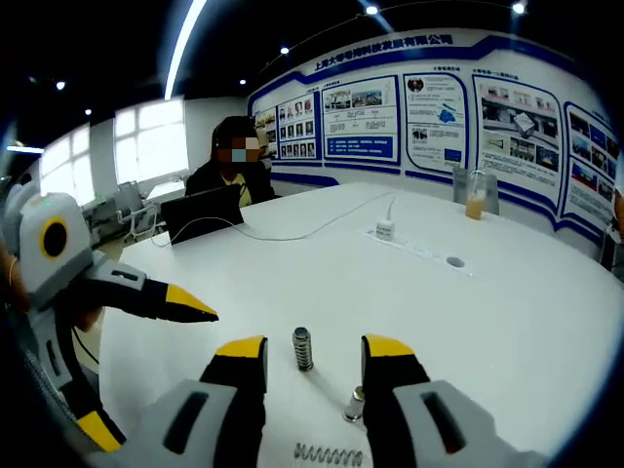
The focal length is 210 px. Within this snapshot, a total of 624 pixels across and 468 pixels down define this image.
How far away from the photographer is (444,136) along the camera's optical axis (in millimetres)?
1508

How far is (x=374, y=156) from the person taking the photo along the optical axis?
2210 mm

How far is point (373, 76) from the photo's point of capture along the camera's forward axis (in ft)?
5.675

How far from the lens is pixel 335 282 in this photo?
12.20 inches

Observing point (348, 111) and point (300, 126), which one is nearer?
point (348, 111)

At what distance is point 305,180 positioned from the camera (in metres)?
3.309

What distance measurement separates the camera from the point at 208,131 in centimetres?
361.6

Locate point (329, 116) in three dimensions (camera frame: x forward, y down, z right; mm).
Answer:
(2450, -1719, 187)

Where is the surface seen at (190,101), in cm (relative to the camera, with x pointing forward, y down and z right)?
(307.2, -304.3, -272.8)

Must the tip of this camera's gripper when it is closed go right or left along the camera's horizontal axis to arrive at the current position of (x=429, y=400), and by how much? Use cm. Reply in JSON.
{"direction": "right", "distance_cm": 3.6}

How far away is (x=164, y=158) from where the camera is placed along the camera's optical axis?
10.466ft

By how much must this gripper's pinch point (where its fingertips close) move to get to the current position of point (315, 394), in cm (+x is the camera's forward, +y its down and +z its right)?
(2.5, 7.9, -0.4)

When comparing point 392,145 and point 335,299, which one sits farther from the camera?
point 392,145

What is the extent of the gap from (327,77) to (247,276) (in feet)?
9.800

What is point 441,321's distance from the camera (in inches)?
8.47

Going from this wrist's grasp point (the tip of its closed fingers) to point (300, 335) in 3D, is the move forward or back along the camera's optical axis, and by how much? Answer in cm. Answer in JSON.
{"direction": "forward", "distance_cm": 2.8}

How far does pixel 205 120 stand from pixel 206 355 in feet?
16.119

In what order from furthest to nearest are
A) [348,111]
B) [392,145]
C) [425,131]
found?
[348,111] > [392,145] > [425,131]

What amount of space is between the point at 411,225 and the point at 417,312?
33.7cm

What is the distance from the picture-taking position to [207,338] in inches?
8.06

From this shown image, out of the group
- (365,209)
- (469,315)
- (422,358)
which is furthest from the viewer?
(365,209)

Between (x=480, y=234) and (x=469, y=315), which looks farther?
(x=480, y=234)

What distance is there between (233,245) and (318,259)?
0.206 meters

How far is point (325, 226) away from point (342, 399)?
0.419 meters

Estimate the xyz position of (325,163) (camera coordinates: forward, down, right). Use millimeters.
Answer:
(2846, -1138, 141)

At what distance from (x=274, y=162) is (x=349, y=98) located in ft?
6.933

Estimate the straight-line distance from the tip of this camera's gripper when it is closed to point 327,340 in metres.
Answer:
0.099
